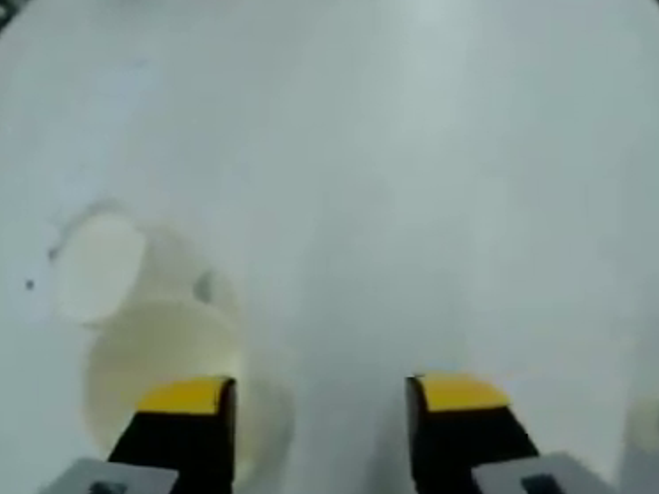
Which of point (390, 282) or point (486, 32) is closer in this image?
point (390, 282)

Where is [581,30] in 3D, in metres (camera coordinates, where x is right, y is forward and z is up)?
(0.246, 0.256, 0.199)

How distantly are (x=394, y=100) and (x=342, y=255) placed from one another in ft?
0.39

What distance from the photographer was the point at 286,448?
17.1 cm

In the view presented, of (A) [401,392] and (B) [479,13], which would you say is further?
(B) [479,13]

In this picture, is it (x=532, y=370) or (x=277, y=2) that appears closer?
(x=532, y=370)

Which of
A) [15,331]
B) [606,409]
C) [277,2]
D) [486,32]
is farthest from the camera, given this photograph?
[277,2]

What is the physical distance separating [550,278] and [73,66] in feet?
1.67

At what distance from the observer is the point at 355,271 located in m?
0.20

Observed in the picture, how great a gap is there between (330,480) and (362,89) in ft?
0.81

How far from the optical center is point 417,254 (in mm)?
201

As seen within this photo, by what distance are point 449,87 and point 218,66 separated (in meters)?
0.19

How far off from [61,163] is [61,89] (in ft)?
0.43

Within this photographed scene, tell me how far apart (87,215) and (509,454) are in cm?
29.0

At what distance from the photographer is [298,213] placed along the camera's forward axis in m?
0.22

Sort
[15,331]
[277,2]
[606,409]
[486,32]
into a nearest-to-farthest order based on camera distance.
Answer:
[606,409]
[15,331]
[486,32]
[277,2]

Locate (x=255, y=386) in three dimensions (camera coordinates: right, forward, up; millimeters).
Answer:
(-37, 185, -73)

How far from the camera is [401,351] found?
18.3 cm

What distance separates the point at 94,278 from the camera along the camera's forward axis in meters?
0.12

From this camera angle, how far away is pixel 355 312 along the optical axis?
0.636 feet

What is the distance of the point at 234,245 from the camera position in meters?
0.22

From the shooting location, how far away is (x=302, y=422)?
0.18 metres

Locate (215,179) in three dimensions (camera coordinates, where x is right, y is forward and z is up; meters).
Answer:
(-0.075, 0.237, 0.044)
